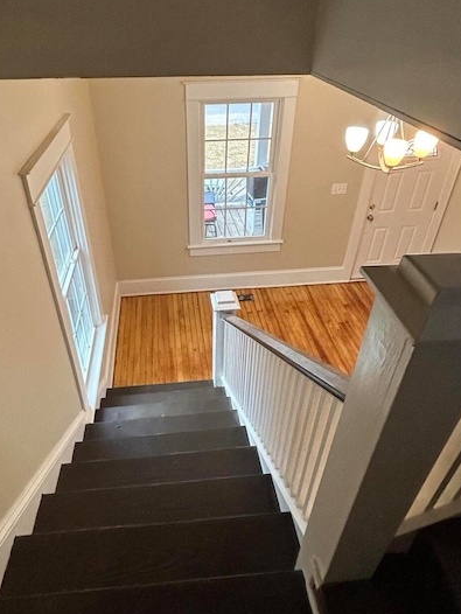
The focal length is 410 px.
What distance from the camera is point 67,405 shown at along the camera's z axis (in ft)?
7.87

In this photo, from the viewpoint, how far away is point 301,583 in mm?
1349

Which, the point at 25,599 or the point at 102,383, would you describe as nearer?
the point at 25,599

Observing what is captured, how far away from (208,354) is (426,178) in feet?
9.13

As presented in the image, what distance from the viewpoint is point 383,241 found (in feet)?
15.0

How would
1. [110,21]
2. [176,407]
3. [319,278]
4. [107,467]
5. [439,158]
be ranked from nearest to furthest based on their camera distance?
[110,21] → [107,467] → [176,407] → [439,158] → [319,278]

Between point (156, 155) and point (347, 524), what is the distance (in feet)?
10.9

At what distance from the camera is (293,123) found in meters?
3.59

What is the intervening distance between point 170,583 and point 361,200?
380 centimetres

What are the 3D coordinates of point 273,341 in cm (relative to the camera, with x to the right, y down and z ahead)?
(16, 12, 165)

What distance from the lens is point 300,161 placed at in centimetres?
386

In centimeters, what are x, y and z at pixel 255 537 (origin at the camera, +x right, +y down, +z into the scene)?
(8, 83, 164)

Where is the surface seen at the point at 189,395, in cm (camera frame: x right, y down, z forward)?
(-33, 64, 323)

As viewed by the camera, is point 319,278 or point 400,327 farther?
point 319,278

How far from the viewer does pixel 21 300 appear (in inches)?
67.3

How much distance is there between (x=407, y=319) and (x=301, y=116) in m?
3.42

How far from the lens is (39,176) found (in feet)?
6.13

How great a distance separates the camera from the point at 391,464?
905mm

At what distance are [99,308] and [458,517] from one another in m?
2.84

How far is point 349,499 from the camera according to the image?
3.30ft

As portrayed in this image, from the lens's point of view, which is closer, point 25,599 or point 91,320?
point 25,599

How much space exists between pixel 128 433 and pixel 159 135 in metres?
2.48

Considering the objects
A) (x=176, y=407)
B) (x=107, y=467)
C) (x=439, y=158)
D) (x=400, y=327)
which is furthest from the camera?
(x=439, y=158)
